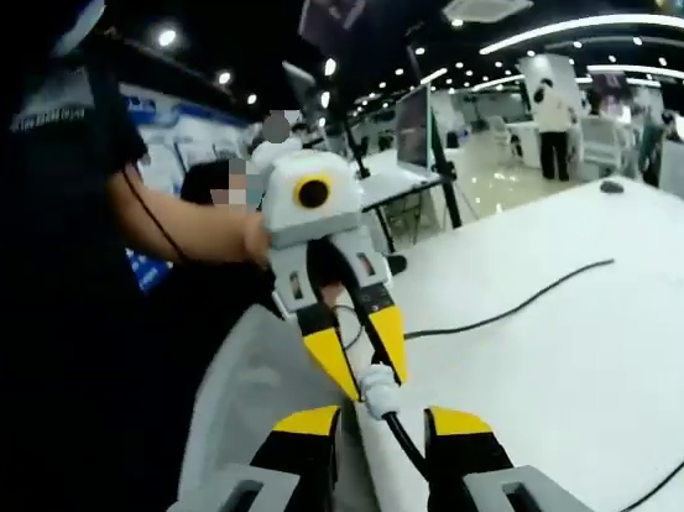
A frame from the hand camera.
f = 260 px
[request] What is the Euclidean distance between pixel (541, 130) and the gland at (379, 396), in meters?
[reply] Around 3.514 m, point to point.
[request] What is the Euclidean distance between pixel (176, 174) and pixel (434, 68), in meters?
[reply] Around 4.718 m, point to point.
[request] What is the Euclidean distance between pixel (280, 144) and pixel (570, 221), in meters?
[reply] Around 0.653 m, point to point.
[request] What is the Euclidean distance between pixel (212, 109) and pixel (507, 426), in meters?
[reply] Around 3.343 m, point to point.
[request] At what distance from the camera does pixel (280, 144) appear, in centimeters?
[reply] Approximately 20.7 cm.
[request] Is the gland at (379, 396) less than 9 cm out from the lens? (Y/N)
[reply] N
